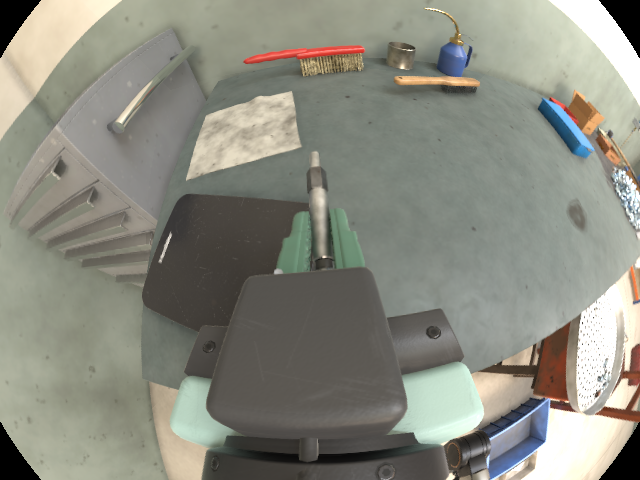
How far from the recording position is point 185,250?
0.784 ft

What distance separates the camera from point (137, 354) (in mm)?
798

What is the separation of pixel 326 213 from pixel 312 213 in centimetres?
1.0

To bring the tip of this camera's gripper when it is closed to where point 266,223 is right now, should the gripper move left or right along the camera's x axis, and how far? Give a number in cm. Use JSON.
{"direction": "left", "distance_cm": 6.0}

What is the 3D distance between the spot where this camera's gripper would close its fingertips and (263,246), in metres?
0.091

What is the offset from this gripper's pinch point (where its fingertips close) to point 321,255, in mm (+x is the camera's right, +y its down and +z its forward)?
(1, 25, -21)

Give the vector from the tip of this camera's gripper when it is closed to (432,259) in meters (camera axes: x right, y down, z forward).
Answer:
(0.127, 0.037, 0.059)

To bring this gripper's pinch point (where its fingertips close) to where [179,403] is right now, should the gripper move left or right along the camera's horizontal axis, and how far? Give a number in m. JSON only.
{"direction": "left", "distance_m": 0.038}

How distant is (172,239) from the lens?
0.813 feet

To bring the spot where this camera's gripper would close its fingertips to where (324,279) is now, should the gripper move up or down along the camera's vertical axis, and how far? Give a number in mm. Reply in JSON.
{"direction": "down", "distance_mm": 24}

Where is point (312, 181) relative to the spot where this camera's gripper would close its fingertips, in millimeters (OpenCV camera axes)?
(-6, -32, 5)

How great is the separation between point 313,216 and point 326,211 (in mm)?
11

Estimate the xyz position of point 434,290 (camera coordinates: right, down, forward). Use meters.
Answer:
(0.124, 0.055, 0.213)

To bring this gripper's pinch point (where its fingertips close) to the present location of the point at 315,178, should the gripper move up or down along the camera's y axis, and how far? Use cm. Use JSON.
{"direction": "up", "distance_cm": 3.4}

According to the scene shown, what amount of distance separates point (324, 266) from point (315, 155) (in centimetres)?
10.3

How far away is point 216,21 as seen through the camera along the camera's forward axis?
0.330m

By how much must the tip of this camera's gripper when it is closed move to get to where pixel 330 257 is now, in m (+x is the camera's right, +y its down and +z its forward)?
(0.007, 0.027, -0.019)

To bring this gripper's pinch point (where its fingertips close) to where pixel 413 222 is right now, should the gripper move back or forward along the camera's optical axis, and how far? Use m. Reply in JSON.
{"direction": "forward", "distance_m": 0.080}

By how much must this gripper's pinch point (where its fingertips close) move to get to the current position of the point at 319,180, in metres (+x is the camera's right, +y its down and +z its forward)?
(-0.001, -0.032, 0.005)

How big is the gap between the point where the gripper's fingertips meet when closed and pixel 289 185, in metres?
0.136
